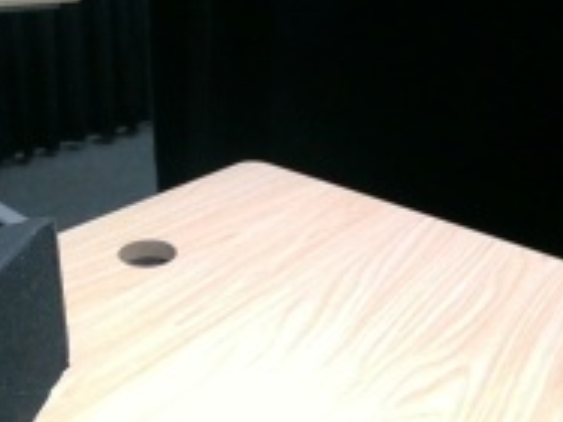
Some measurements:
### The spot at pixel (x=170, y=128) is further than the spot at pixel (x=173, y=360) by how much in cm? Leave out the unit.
145.3

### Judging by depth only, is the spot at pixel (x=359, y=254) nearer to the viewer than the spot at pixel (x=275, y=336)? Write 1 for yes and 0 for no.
0

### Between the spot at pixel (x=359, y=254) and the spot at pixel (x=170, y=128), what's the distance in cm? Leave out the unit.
138.8

